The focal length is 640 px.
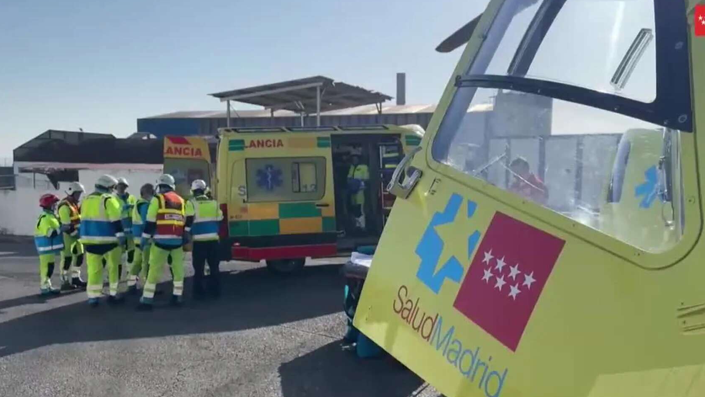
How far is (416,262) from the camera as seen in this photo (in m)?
2.08

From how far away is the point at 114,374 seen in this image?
5.90m

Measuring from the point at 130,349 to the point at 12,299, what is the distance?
3.96 metres

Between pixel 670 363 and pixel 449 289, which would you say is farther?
pixel 449 289

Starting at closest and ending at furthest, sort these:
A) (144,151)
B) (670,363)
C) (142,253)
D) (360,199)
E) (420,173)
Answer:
(670,363) < (420,173) < (142,253) < (360,199) < (144,151)

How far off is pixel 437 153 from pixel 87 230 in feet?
25.1

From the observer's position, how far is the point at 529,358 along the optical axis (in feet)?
5.46

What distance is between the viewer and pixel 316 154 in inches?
411

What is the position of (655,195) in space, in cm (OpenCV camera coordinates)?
(89, -1, 188)

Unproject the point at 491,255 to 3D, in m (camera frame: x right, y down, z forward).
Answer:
(0.40, 0.16, 1.84)

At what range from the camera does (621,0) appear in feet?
6.07

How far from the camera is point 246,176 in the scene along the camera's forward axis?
33.5 feet

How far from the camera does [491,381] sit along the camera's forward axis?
5.73ft

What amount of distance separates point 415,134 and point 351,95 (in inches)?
118

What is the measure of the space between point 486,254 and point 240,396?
3962 millimetres

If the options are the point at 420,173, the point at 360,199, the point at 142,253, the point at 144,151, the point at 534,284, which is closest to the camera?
the point at 534,284

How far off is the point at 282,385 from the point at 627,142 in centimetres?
427

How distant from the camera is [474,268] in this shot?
6.16 ft

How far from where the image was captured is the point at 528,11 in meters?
2.09

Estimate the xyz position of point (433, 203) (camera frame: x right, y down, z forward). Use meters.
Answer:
(0.26, 0.02, 2.08)

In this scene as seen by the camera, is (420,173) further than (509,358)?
Yes

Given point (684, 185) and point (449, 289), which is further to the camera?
point (449, 289)

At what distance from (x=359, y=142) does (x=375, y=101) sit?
3192mm
